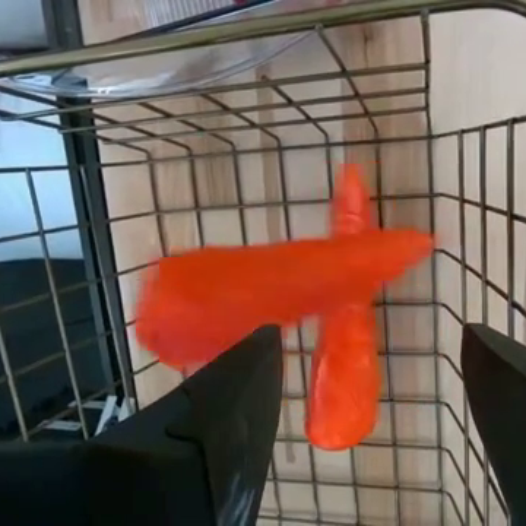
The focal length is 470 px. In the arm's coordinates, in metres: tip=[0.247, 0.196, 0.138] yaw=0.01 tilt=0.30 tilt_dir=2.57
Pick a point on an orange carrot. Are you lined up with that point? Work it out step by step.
Orange carrot: at (344, 377)
Spot straight below the gripper: (420, 253)
Gap right in the picture ~ -0.030 m
Gap up in the picture ~ -0.052 m
Picture right, in the arm's axes = (cos(yaw), sin(yaw)) = (cos(0.01), sin(0.01)) = (1.000, 0.010)
Picture up, in the arm's axes = (-sin(yaw), cos(yaw)) = (-0.010, 1.000)
Move = gap right * picture right + gap up * picture up = -0.030 * (1.000, 0.010) + (-0.052) * (-0.010, 1.000) = (-0.029, -0.052) m
Target = tip + move = (0.247, 0.196) + (-0.029, -0.052) = (0.218, 0.144) m
Distance to move = sqrt((-0.029)**2 + (-0.052)**2) = 0.060 m
Lined up (within 0.02 m)? 0.060 >= 0.02, so no
